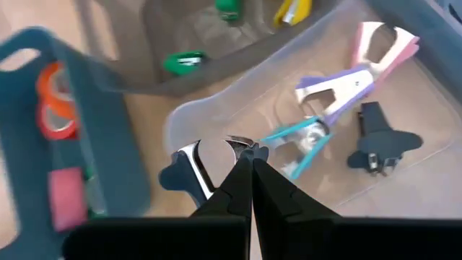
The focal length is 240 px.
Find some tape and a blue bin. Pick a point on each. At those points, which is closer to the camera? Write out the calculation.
Tape: pixel (53, 90), depth ~ 23.2 cm
Blue bin: pixel (103, 152), depth ~ 20.3 cm
Depths: 20.3 < 23.2
Closer to the camera: blue bin
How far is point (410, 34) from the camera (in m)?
0.171
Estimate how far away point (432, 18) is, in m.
0.150
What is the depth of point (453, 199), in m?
0.184
